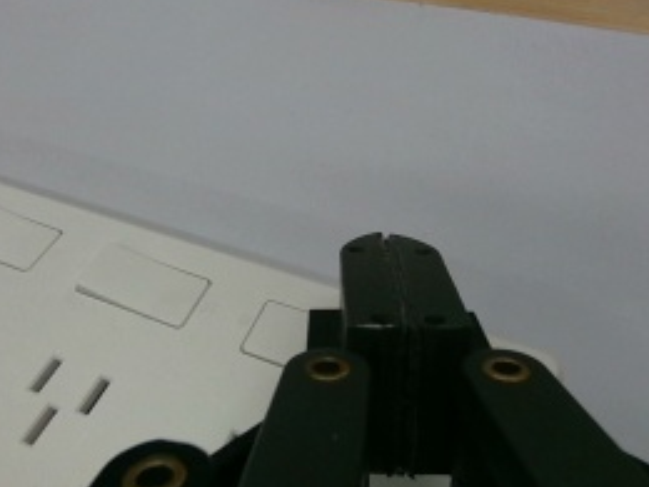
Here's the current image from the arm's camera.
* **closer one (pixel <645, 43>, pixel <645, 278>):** pixel <645, 278>
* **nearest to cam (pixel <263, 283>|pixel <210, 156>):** pixel <263, 283>
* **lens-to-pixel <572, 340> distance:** 13.8cm
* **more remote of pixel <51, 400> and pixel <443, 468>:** pixel <51, 400>
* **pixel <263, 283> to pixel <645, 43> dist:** 19.5cm
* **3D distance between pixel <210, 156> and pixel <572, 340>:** 12.9cm
